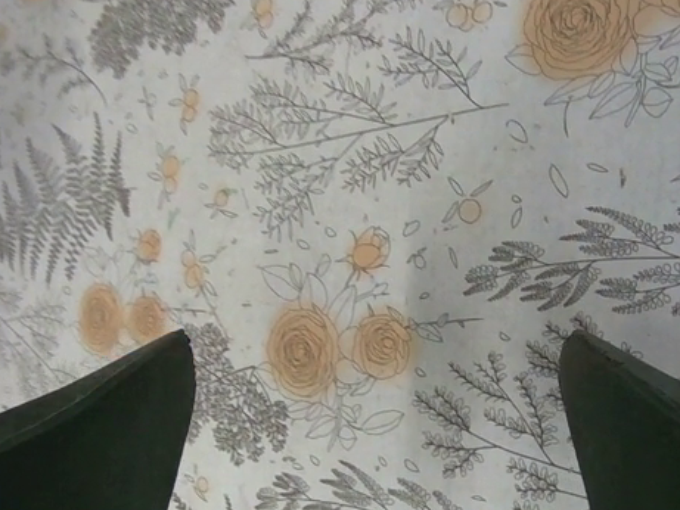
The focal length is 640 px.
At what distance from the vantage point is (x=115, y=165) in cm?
36.6

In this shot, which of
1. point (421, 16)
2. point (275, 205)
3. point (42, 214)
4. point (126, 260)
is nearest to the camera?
point (421, 16)

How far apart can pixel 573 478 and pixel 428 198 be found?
114 mm

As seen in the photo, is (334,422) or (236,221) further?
(236,221)

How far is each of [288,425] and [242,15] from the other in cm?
19.6

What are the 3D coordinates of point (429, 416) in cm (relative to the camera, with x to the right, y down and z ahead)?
(3.5, 6.2, 24.2)

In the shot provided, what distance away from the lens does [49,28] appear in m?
0.415

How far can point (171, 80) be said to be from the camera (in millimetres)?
342

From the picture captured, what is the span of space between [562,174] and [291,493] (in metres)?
0.176

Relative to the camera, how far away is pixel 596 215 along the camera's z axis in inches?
8.29

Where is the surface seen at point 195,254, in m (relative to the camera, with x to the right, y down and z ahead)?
(-0.071, 0.000, 0.323)

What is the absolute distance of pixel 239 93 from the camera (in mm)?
313

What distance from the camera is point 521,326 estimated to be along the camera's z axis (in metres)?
0.223

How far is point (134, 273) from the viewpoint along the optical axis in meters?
0.350

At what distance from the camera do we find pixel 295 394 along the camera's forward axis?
0.921 feet

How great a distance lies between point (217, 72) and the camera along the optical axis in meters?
0.323

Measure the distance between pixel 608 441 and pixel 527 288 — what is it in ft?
0.369

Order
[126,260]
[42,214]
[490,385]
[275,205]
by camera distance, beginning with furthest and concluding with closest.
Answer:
[42,214]
[126,260]
[275,205]
[490,385]

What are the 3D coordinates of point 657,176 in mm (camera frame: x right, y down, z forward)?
(103, -26, 200)

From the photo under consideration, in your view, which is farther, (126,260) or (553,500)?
(126,260)

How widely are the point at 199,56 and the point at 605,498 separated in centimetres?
28.7

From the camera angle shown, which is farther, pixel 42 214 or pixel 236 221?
pixel 42 214

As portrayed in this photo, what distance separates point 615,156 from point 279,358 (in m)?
0.163
